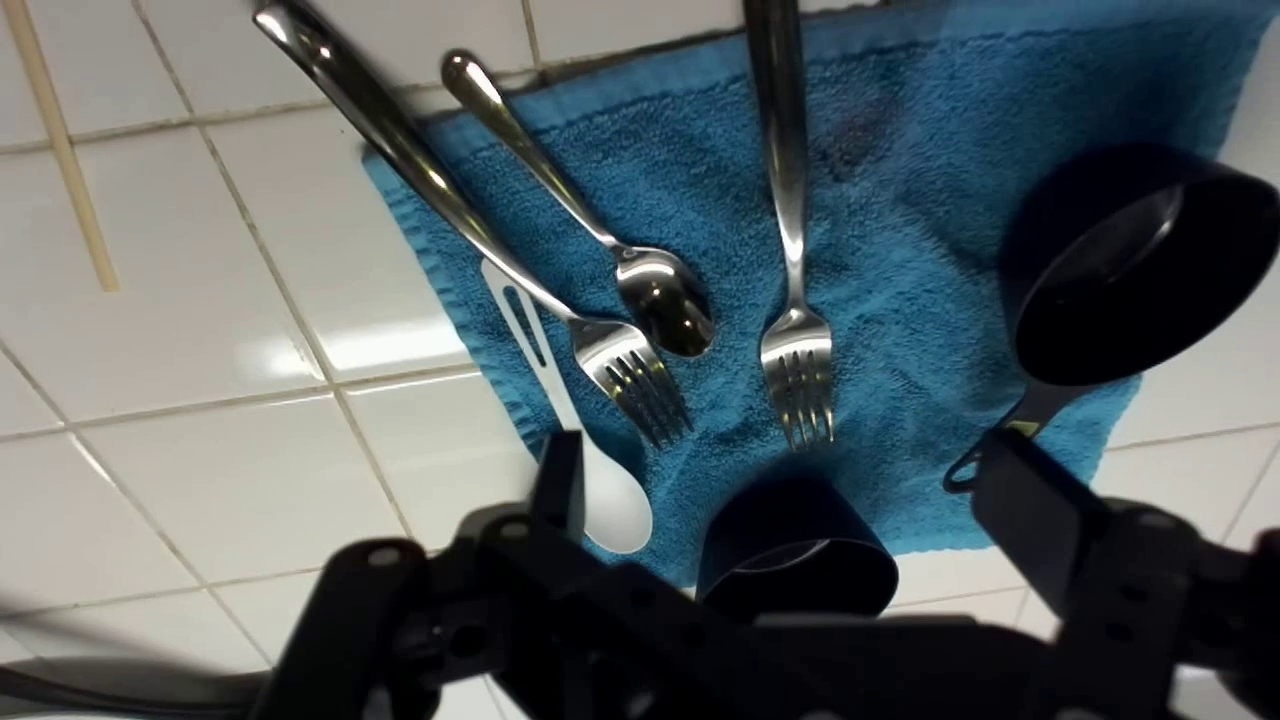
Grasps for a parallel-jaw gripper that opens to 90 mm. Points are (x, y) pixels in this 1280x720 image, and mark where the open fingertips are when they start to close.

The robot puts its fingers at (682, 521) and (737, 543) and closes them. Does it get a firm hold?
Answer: Yes

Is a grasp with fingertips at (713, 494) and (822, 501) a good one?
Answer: No

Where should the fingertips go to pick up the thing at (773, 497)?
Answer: [[686, 525], [875, 485]]

